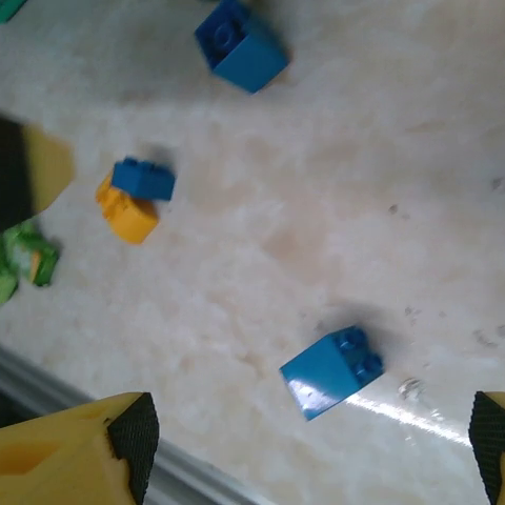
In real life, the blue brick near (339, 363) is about 5 centimeters long.
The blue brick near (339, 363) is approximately 3 centimeters in width.
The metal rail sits 31 centimeters from the camera.
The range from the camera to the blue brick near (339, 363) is 21 centimeters.
